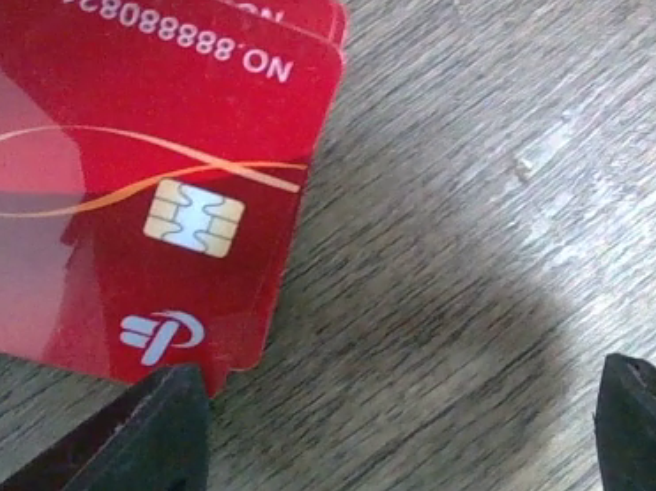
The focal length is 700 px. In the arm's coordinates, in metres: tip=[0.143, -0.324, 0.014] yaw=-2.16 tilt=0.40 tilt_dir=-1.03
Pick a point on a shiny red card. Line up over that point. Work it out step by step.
Shiny red card: pixel (71, 140)
Spot straight below the gripper: (394, 380)
Offset right in the image ≈ -0.041 m
Offset up in the image ≈ 0.038 m
Image right, in the arm's axes = (cos(yaw), sin(yaw)) = (cos(-2.16), sin(-2.16)) = (-0.556, -0.831)
Image up, in the arm's axes = (-sin(yaw), cos(yaw)) = (0.831, -0.556)
Move = offset right × image right + offset up × image up = -0.041 × (-0.556, -0.831) + 0.038 × (0.831, -0.556) = (0.054, 0.013) m
New position = tip + move = (0.143, -0.324) + (0.054, 0.013) = (0.197, -0.311) m
Length of the move = √(0.054² + 0.013²) = 0.056 m
Lined up already (within 0.02 m)? 0.056 ≥ 0.02, so no
